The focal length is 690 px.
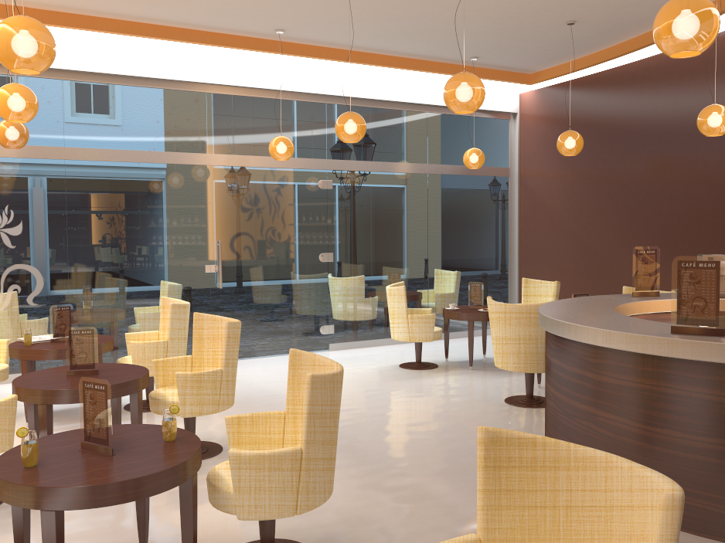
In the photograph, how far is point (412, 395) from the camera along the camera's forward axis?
22.6 ft

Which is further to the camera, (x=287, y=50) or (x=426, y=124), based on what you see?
(x=426, y=124)

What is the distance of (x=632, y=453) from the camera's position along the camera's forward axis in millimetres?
3738

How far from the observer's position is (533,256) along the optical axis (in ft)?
34.8

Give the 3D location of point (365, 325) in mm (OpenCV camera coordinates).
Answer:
(40, 769, 9759)

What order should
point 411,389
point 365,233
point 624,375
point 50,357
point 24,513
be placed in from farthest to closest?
point 365,233 > point 411,389 > point 50,357 > point 624,375 > point 24,513

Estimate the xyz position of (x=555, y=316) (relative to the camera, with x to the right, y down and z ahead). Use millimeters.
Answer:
(1244, 289, 4404)

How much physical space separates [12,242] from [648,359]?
6766mm

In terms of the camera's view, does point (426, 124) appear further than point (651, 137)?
Yes

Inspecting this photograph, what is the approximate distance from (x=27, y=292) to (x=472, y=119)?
6.60 meters

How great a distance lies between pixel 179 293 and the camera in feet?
28.0

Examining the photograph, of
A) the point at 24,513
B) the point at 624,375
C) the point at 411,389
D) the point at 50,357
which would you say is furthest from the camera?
the point at 411,389

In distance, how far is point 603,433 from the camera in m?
3.91

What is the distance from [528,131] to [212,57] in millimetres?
4930

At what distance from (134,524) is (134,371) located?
48.6 inches

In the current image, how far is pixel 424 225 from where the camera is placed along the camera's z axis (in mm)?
10146

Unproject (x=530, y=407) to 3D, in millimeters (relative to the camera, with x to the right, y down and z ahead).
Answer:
(1564, 1265, 6361)

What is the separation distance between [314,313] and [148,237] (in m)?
2.41

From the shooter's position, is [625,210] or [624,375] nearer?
[624,375]

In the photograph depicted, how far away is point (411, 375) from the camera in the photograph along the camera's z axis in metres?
7.89

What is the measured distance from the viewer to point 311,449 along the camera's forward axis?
10.4ft

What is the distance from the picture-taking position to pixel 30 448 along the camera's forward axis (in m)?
2.90

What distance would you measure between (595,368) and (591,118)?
6363 mm
